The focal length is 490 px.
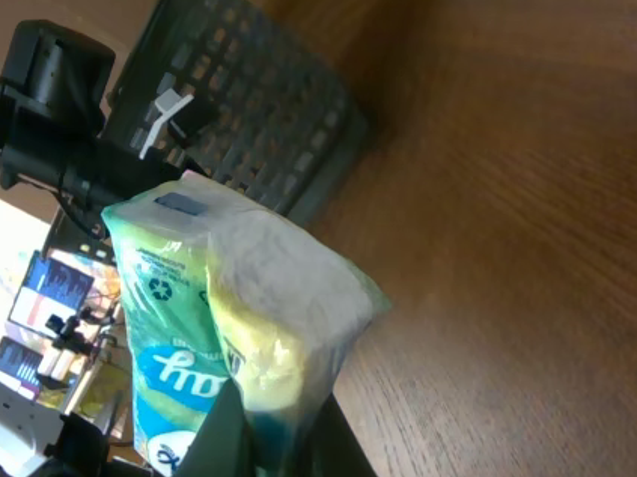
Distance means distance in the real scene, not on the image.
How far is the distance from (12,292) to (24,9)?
84.24 inches

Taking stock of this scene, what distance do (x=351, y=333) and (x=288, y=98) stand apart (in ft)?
1.700

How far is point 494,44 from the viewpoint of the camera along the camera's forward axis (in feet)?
1.492

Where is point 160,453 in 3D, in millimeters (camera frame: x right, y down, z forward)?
(-38, 52, 115)

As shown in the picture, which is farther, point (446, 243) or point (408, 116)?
point (408, 116)

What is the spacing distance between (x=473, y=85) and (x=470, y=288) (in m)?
0.218

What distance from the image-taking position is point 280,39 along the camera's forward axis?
55.5 centimetres

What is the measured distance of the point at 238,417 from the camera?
0.248 ft

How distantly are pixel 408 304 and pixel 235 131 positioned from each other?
1.043 feet

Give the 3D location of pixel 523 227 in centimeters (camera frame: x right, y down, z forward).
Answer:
(12.5, -0.7, 31.3)

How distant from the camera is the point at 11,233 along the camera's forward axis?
2.334 meters

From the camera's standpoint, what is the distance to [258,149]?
59.6 cm

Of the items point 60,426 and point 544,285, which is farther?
point 60,426

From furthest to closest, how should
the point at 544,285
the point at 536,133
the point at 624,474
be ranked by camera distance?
the point at 536,133, the point at 544,285, the point at 624,474

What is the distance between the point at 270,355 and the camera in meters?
0.079

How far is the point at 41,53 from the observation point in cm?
34.4

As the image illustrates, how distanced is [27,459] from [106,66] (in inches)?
16.49

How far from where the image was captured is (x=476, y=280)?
32.5cm

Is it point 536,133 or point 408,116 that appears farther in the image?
point 408,116

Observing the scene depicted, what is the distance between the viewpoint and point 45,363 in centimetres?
247.5

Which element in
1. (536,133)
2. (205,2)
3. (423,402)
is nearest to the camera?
(423,402)

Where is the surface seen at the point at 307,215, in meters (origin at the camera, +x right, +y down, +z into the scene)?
(-0.016, -0.031, 0.657)

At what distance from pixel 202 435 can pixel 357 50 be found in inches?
35.14
